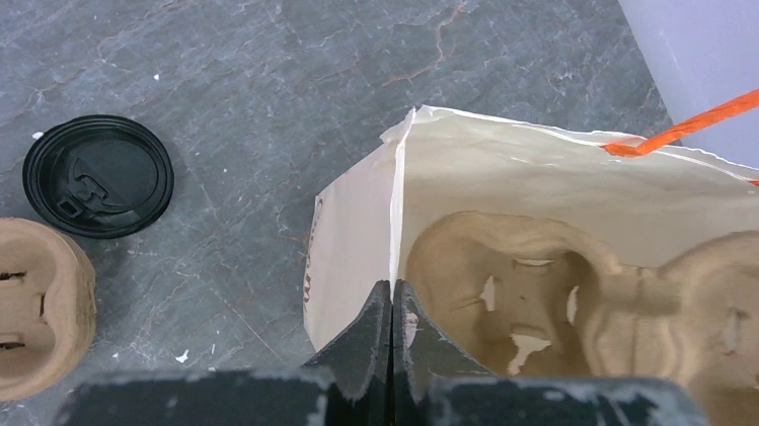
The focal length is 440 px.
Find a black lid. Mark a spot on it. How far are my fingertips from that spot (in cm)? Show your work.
Where the fingertips would meet: pixel (393, 292), depth ≈ 14.9 cm
Black lid: pixel (97, 174), depth ≈ 32.5 cm
Ahead = object depth − fingertip depth = 32.5 − 14.9 = 17.6 cm
Right of the fingertips ≈ -22.4 cm
Down from the fingertips ≈ -6.6 cm
Total distance = √(ahead² + right² + down²) = √(17.6² + (-22.4)² + (-6.6)²) = 29.2 cm
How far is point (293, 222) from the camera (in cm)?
38.2
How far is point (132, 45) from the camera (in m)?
0.364
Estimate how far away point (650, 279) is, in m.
0.181
